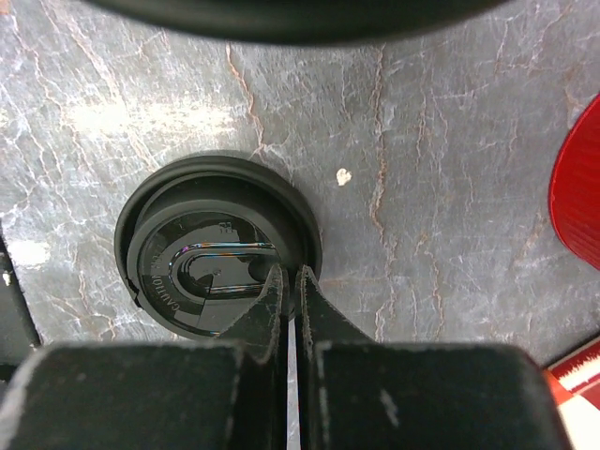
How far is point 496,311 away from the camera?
190 millimetres

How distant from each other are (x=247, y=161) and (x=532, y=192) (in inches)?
4.93

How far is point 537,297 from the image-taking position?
18.7cm

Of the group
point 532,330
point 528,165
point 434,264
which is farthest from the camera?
point 532,330

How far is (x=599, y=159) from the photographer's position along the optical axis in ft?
0.442

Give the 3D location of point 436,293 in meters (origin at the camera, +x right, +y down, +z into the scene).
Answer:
(0.069, 0.034, 0.184)

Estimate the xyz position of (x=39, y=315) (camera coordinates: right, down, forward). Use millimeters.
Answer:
(-130, 45, 183)

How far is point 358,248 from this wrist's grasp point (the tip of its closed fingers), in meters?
0.038

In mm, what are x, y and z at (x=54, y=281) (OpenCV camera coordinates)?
(-117, 27, 174)

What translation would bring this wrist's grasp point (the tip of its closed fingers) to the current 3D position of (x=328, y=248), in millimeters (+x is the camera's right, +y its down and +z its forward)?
(16, -10, 21)

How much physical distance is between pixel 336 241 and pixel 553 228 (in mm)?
102

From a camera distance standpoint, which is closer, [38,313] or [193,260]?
[193,260]

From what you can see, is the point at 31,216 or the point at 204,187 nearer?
the point at 204,187

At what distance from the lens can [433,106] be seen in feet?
0.470

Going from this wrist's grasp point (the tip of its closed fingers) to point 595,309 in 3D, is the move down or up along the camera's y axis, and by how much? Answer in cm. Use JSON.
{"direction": "down", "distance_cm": 2.4}

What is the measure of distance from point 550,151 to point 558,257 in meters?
0.056

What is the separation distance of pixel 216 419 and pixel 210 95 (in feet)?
0.426

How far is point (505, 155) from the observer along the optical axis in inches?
6.02

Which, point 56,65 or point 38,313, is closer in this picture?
point 56,65

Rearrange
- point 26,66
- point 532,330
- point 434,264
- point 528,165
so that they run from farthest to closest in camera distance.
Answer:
point 532,330, point 434,264, point 528,165, point 26,66

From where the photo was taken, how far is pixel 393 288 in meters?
0.181

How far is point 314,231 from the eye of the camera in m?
0.156

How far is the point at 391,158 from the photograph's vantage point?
0.152 meters

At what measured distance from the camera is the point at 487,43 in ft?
0.439

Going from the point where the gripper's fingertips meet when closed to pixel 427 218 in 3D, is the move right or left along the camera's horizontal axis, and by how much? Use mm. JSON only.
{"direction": "right", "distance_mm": 60}

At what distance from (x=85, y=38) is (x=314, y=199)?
104mm

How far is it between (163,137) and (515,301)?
18.6 centimetres
